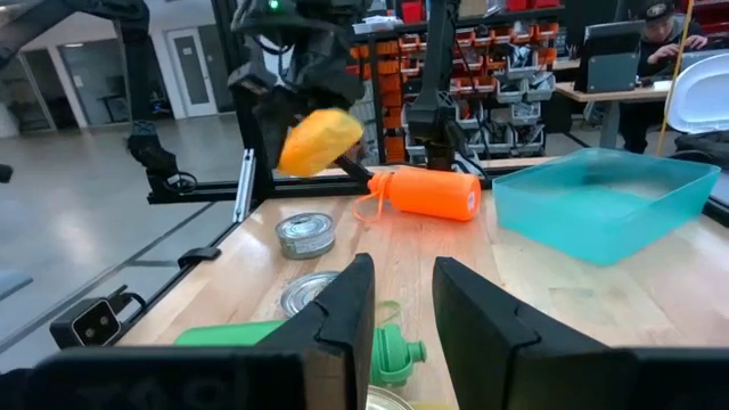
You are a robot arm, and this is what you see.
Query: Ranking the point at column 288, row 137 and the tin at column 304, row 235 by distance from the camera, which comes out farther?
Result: The tin at column 304, row 235 is deeper.
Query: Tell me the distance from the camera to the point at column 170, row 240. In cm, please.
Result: The point at column 170, row 240 sits about 260.4 cm away.
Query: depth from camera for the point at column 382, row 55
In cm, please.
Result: Depth: 248.2 cm.
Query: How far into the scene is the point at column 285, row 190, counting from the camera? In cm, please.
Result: Roughly 75.3 cm from the viewpoint.
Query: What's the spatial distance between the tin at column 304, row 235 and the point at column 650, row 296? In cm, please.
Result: The distance is about 40.4 cm.
